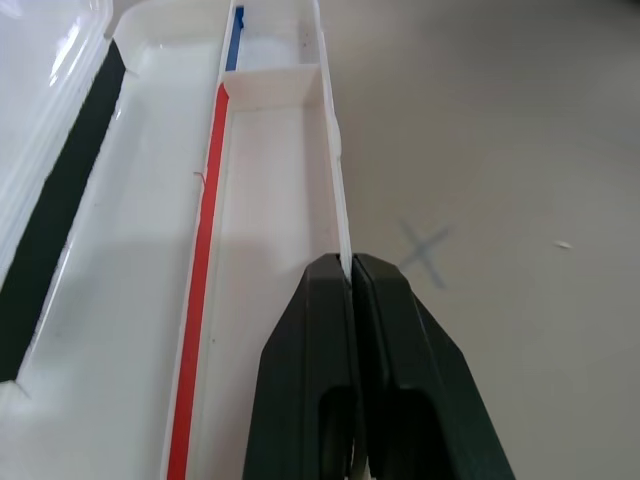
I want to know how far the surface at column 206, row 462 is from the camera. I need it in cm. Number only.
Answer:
8.4
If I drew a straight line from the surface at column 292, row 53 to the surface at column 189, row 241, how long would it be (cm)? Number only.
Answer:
9.8
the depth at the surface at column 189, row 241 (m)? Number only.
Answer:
0.125
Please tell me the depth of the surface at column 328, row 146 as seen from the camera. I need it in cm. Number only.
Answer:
14.1
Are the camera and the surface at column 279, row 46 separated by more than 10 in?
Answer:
No.
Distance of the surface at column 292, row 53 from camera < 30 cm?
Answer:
Yes.
